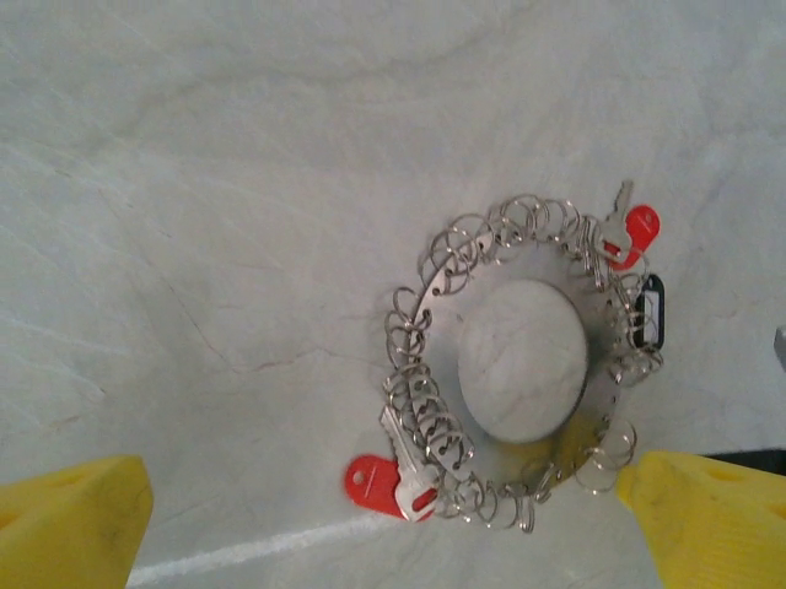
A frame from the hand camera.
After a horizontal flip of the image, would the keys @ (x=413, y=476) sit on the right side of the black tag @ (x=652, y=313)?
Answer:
yes
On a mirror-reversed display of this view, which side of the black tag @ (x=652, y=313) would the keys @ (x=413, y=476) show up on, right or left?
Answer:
right
